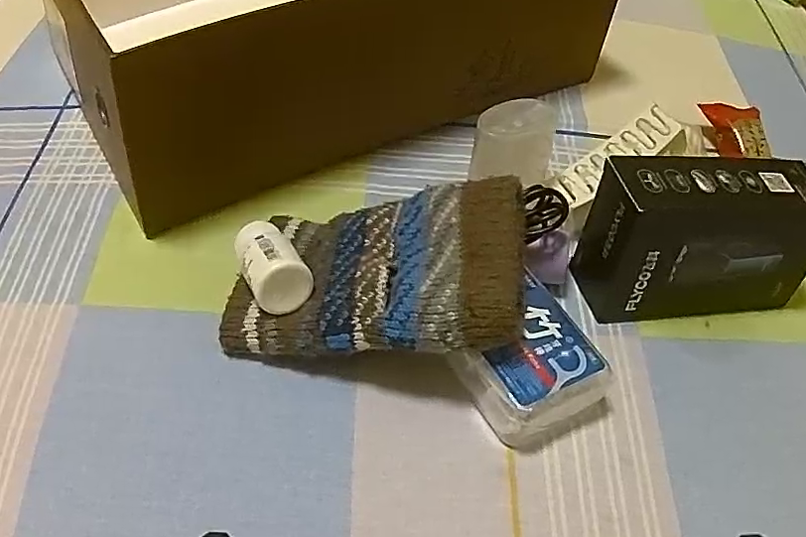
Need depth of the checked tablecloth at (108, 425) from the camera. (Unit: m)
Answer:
The range from the camera to the checked tablecloth at (108, 425) is 0.303 meters.
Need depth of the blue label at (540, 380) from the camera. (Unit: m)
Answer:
The range from the camera to the blue label at (540, 380) is 0.320 meters.
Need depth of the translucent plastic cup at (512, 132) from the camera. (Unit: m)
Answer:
The range from the camera to the translucent plastic cup at (512, 132) is 0.361 meters.
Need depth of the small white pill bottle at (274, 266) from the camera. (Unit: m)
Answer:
The range from the camera to the small white pill bottle at (274, 266) is 0.311 meters.
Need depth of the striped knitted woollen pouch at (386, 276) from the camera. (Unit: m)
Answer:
The range from the camera to the striped knitted woollen pouch at (386, 276) is 0.319 meters.
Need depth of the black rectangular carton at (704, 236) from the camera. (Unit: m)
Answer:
The range from the camera to the black rectangular carton at (704, 236) is 0.350 meters.
